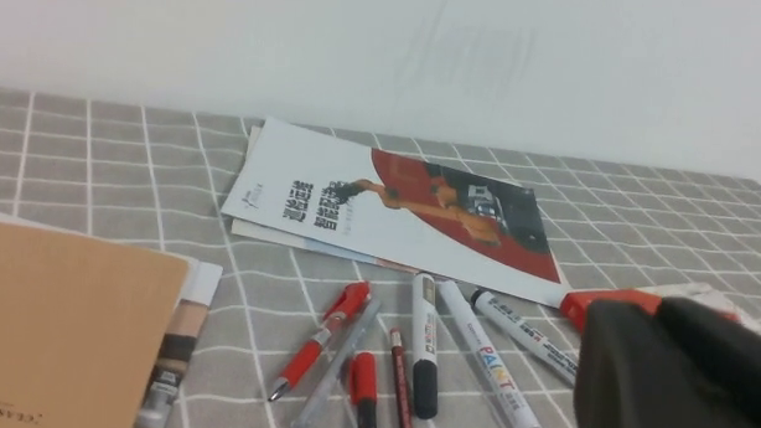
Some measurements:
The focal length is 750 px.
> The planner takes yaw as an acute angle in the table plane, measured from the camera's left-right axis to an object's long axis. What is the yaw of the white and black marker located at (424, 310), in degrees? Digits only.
88
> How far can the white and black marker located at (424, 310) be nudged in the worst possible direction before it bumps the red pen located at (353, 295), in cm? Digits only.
3.0
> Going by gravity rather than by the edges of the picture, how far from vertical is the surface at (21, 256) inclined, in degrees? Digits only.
88
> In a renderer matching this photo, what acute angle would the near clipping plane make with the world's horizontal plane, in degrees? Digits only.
62
